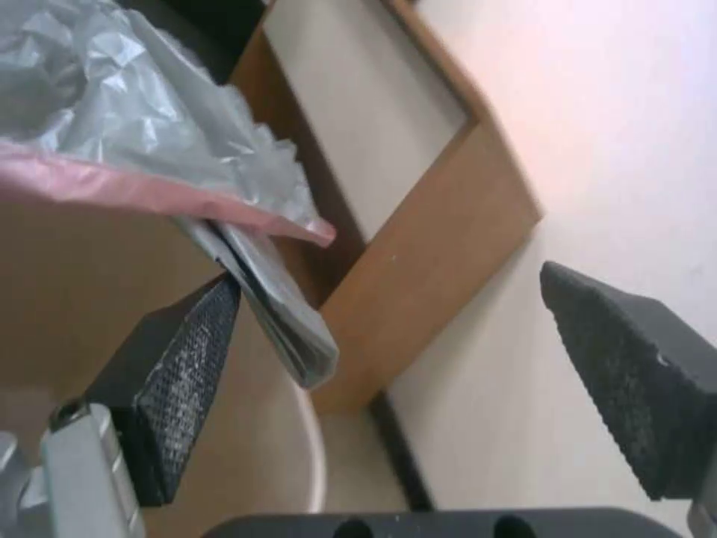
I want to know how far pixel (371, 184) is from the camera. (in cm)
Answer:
42.8 cm.
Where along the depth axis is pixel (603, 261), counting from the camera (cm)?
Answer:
56.5 cm.
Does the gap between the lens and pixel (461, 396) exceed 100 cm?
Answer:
Nope.
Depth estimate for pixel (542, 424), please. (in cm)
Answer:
58.9 cm.
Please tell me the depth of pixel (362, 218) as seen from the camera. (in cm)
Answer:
43.0 cm.
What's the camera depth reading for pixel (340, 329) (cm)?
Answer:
48.9 cm.
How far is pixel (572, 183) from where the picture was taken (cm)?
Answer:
60.2 cm.
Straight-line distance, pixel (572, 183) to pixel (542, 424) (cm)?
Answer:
30.5 cm.
